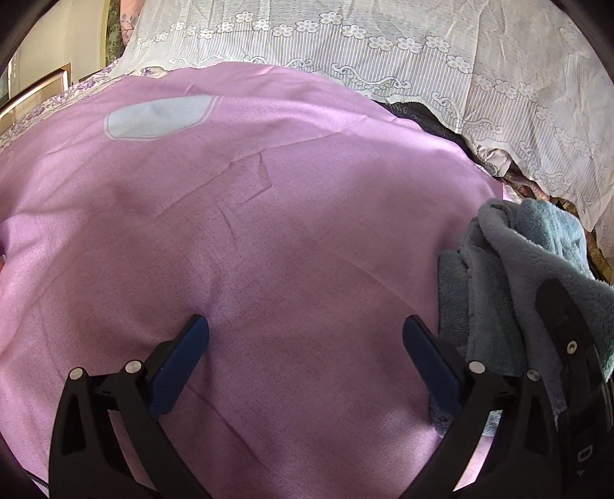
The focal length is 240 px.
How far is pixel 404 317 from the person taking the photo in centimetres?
13.8

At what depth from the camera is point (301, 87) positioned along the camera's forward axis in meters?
0.32

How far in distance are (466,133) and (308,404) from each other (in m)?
0.55

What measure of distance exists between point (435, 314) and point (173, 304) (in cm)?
16.5

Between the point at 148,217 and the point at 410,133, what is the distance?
35.1cm

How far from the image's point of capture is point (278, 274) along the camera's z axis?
129 mm

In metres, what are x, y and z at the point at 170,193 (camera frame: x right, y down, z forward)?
(-0.093, -0.040, 0.140)

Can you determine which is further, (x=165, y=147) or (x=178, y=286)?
(x=165, y=147)

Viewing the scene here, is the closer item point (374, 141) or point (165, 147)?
point (165, 147)

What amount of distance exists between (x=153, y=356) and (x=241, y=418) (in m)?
0.05

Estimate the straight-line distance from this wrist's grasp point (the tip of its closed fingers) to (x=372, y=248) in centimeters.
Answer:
7.1

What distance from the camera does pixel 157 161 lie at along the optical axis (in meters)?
0.16

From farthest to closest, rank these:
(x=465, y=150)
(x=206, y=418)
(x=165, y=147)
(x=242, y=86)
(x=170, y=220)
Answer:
(x=465, y=150)
(x=242, y=86)
(x=165, y=147)
(x=170, y=220)
(x=206, y=418)

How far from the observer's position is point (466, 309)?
12.9cm

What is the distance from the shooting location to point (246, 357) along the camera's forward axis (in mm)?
98

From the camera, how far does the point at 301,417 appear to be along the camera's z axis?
9.0cm

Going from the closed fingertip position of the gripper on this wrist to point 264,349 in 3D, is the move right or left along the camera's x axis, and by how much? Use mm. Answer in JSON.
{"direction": "left", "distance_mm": 19}

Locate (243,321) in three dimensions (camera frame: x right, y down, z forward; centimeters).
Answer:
(-3.0, 3.4, 10.7)

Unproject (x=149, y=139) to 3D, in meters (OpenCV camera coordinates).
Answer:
(-0.156, -0.112, 0.178)

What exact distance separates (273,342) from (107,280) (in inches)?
3.90

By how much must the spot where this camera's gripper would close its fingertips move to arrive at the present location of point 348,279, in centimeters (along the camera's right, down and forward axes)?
(2.7, -1.7, 1.3)

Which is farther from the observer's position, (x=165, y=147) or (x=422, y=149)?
(x=422, y=149)

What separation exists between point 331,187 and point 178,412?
0.612 feet

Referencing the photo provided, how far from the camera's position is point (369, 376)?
4.31 inches

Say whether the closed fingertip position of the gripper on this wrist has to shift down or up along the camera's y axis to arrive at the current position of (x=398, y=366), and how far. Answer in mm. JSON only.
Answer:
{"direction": "down", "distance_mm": 31}

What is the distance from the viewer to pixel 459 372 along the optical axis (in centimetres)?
6.1

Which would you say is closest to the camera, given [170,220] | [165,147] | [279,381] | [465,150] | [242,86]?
[279,381]
